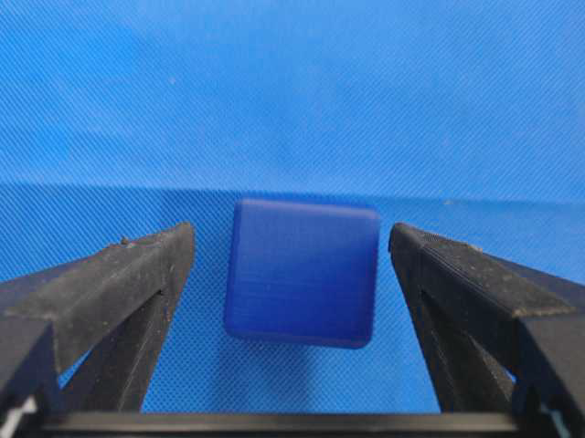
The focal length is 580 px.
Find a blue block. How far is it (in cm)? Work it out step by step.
Location: (302, 282)
Edge pixels: (230, 266), (375, 279)
Size in pixels = sqrt((375 - 230)**2 + (279 - 266)**2) = 146 px
Real size ~ 4.1 cm
Distance = focal length * real size / size in pixels = 580 * 4.1 / 146 = 16.3 cm
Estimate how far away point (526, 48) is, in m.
0.21
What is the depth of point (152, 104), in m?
0.21
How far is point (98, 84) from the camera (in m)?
0.21
